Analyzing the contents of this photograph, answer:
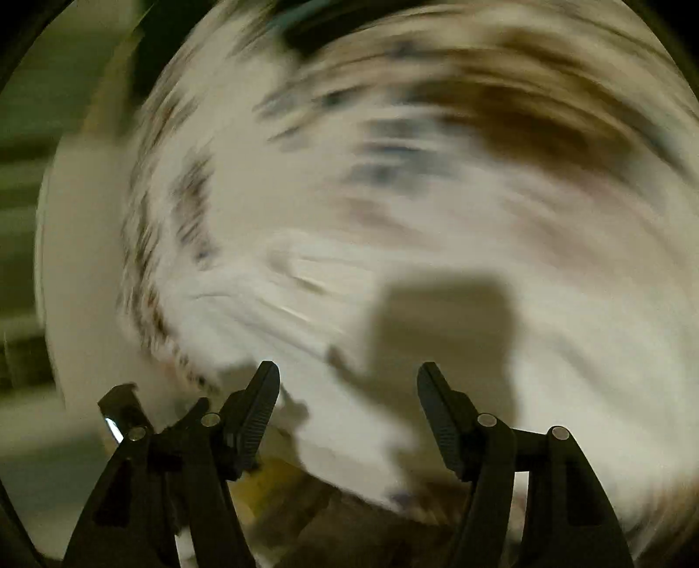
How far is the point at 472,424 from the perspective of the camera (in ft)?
0.24

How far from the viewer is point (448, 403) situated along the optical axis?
0.08 m

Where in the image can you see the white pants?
[567, 350]

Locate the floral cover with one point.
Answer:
[502, 122]
